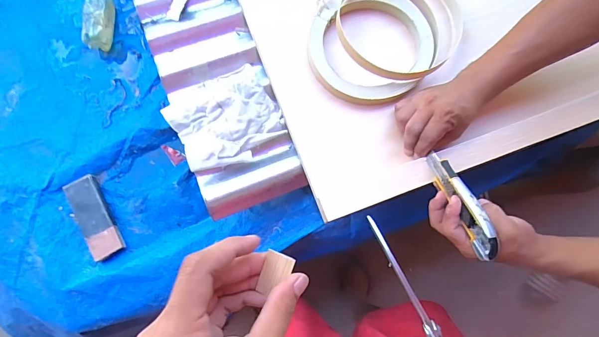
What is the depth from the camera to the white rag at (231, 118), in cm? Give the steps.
Opposite edges: (165, 120), (269, 80)
Physical size across the view ≈ 17.7 cm
Apparent size = √((269 - 165)² + (120 - 80)²) = 111 px
Focal length ≈ 360 px
Depth = focal length × physical size / apparent size = 360 × 17.7 / 111 = 57.4 cm
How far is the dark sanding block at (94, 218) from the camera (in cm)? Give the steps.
Opposite edges: (76, 180), (110, 256)
Physical size across the view ≈ 15.0 cm
Apparent size = √((110 - 76)² + (256 - 180)²) = 83 px
Depth = focal length × physical size / apparent size = 360 × 15.0 / 83 = 65.1 cm
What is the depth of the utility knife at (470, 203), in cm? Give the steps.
Opposite edges: (433, 152), (494, 258)
Physical size across the view ≈ 16.0 cm
Apparent size = √((494 - 433)² + (258 - 152)²) = 122 px
Depth = focal length × physical size / apparent size = 360 × 16.0 / 122 = 47.2 cm
